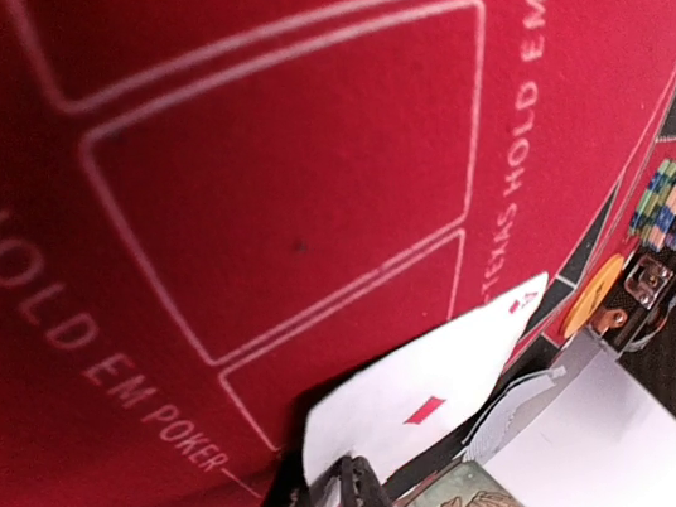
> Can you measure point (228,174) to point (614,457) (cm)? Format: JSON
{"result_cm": 67}
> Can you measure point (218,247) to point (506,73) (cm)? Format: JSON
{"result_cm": 4}
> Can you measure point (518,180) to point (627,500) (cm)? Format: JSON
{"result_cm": 62}
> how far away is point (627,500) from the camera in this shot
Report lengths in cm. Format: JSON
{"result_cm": 43}
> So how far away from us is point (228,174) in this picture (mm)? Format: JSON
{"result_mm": 38}
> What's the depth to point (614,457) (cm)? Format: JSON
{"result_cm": 48}
